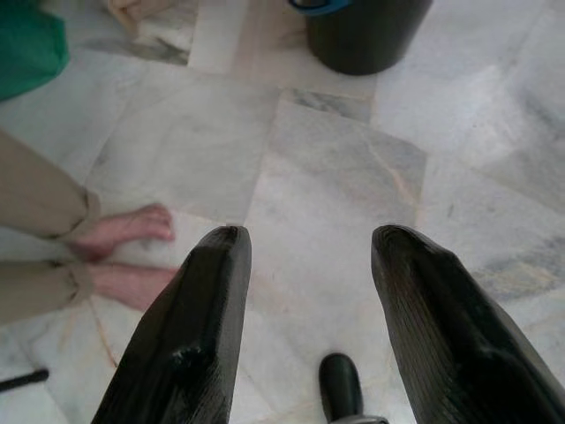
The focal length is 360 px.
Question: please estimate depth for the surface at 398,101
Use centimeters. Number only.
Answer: 75.4

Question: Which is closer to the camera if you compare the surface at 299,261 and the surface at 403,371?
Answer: surface at 403,371

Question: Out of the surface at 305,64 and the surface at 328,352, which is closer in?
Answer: surface at 328,352

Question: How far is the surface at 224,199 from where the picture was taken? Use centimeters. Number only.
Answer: 75.2

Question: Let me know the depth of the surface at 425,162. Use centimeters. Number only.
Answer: 71.7

